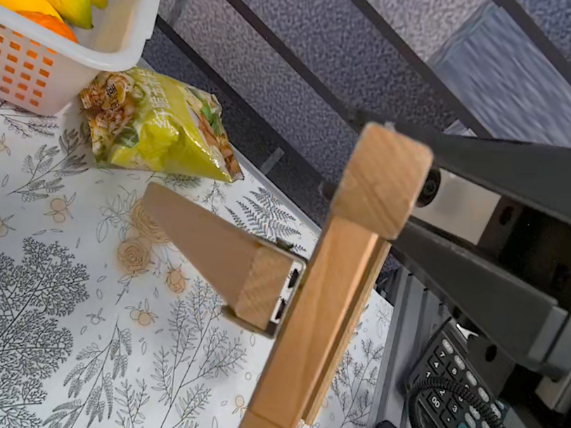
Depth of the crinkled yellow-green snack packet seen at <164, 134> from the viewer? about 414 mm
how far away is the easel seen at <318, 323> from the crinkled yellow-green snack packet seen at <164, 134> about 328 mm
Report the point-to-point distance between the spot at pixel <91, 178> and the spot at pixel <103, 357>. about 147 mm
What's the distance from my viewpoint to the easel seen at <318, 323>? about 120 mm
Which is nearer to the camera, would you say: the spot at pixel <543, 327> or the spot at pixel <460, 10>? the spot at pixel <543, 327>
